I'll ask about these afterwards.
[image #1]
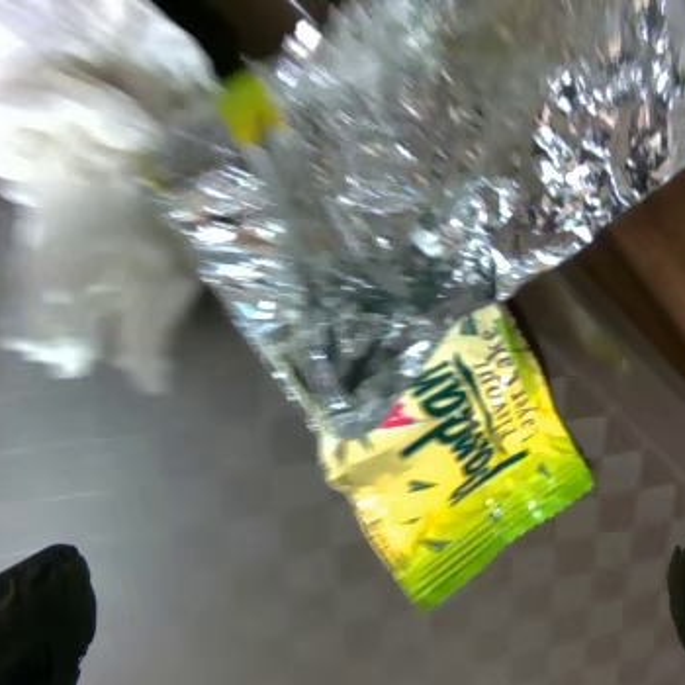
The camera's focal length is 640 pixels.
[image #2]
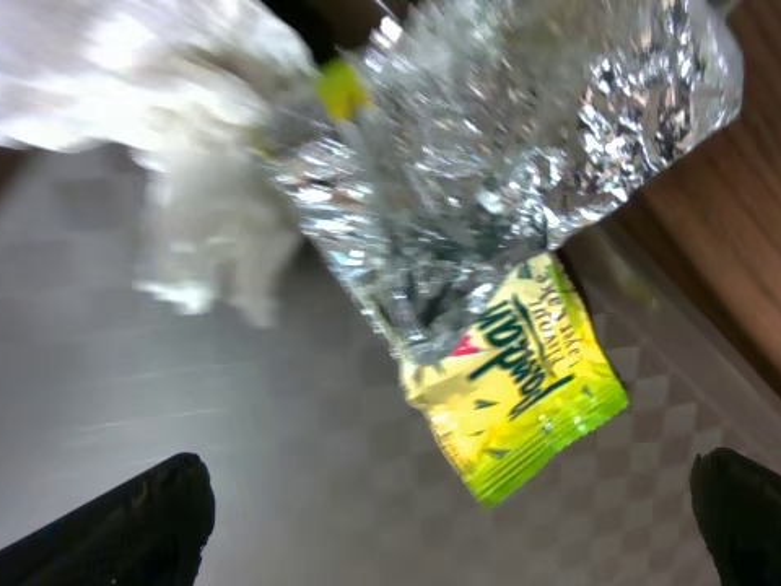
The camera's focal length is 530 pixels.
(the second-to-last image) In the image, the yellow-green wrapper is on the right.
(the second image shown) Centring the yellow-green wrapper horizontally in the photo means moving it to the left.
